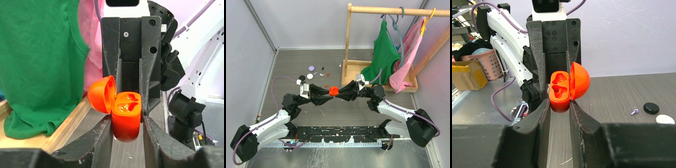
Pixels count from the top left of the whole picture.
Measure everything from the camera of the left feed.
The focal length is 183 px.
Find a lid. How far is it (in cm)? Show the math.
Location: (101, 95)
Opposite edges: (96, 110), (106, 76)
Size in pixels = sqrt((106 - 96)**2 + (110 - 76)**2) = 35 px
True size ~ 2.6 cm
Distance = focal length * true size / size in pixels = 183 * 2.6 / 35 = 13.6 cm
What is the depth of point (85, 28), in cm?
48.8
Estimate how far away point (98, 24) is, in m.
0.444
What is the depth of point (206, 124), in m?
0.633
